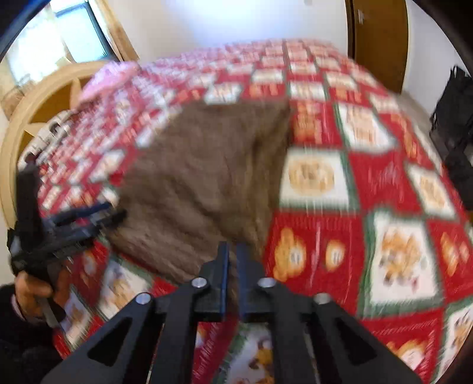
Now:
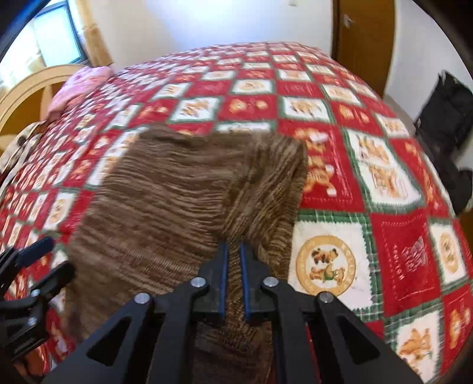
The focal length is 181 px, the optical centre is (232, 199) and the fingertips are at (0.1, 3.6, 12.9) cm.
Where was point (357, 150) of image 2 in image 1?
[344, 117]
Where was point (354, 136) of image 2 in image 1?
[344, 108]
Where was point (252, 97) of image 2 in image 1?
[267, 84]
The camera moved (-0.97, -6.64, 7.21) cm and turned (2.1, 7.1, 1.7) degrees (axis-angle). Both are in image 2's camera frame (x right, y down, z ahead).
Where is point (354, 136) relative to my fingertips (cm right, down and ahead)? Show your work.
In image 1: (344, 108)
Lens distortion: too large to triangulate
Estimated depth ≈ 19.6 cm
Right of the camera ≈ 16.9 cm
Down from the camera ≈ -8.8 cm
From the fingertips = (right, down, depth) − fingertips = (16.9, -8.8, 19.6) − (0.1, 3.6, 12.9) = (16.8, -12.4, 6.7) cm
Between the fingers? no
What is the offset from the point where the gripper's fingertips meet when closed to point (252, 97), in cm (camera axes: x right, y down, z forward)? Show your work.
In image 1: (267, 84)
Lens distortion: too large to triangulate
Estimated depth ≈ 27.6 cm
Right of the camera ≈ 3.5 cm
Down from the camera ≈ -17.7 cm
From the fingertips = (right, down, depth) − fingertips = (3.5, -17.7, 27.6) − (0.1, 3.6, 12.9) = (3.4, -21.3, 14.7) cm
Between the fingers? no
